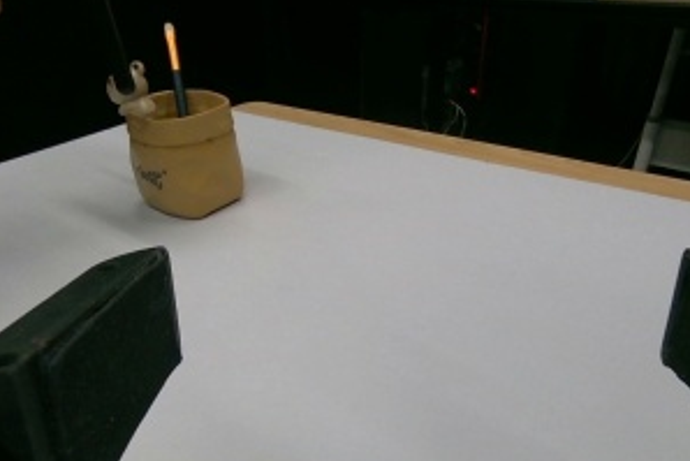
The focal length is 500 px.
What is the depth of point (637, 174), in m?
0.47
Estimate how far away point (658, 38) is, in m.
1.47
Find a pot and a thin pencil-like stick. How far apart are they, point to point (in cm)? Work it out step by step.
Pot: at (186, 151), depth ≈ 34.7 cm
Thin pencil-like stick: at (172, 66), depth ≈ 37.2 cm
Gap in the image plane ≈ 7.2 cm
Depth gap = 37.2 − 34.7 = 2.5 cm
Distance = √(gap in the image plane² + depth gap²) = √(7.2² + 2.5²) = 7.6 cm
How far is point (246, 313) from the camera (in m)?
0.28
